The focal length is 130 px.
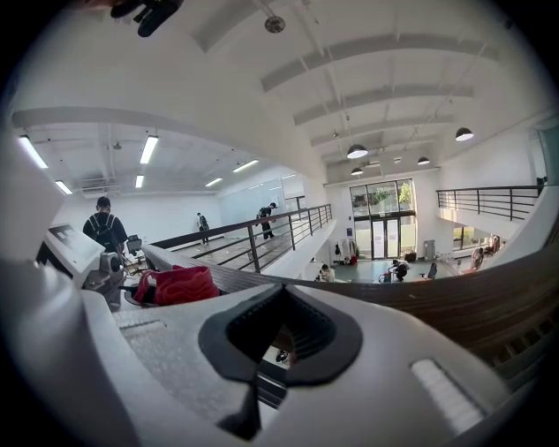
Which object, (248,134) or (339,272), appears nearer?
(248,134)

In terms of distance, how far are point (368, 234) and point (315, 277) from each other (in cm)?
466.8

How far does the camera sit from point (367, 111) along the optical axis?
8.762 feet

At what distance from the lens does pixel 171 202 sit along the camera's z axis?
509.4cm

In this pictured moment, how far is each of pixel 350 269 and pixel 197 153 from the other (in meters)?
8.384

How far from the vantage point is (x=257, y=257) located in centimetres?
190.9

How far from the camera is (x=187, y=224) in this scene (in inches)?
224.99

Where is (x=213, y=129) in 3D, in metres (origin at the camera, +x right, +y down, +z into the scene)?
(-0.771, -1.075, 1.253)

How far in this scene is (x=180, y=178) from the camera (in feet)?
16.650

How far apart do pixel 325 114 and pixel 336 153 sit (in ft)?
9.941

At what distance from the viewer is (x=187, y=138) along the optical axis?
298.1cm

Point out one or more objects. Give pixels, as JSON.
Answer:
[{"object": "cloth", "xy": [174, 284]}]

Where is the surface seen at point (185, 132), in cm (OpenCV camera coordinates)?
(-105.1, -98.8, 112.3)

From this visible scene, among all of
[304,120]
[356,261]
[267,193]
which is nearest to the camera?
[304,120]

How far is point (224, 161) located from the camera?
5045 millimetres

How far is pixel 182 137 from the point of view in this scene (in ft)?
9.371

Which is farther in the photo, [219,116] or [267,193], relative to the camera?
[267,193]

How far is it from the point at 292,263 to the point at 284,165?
7.077 feet
